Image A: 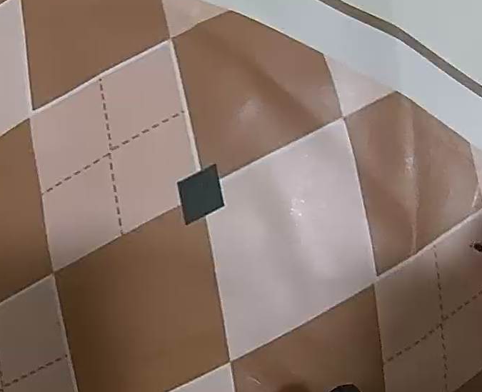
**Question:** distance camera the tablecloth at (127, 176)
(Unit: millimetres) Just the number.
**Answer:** 127

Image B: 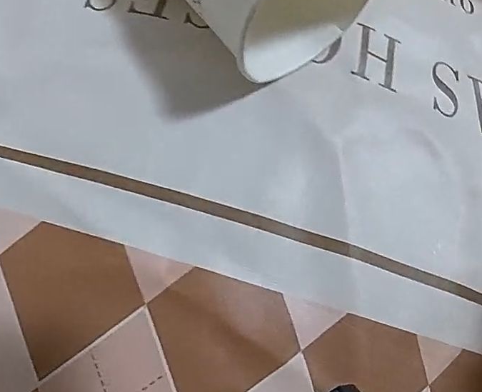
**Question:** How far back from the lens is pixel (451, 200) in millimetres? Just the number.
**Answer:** 182

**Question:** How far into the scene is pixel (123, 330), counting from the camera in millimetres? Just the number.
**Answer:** 152

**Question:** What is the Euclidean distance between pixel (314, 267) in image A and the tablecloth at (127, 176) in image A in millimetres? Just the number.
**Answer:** 62

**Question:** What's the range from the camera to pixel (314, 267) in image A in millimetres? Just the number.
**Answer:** 129

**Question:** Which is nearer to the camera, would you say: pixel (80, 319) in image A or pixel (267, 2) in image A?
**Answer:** pixel (80, 319) in image A

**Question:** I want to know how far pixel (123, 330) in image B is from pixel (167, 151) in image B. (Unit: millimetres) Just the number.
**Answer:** 70

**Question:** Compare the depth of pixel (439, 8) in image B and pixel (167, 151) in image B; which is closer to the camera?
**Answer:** pixel (167, 151) in image B

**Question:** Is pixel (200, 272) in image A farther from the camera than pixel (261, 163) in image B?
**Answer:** No.

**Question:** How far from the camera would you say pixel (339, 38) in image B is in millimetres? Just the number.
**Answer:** 190

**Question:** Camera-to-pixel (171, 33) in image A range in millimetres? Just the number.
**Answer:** 135

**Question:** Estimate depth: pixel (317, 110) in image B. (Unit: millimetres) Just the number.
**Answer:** 181

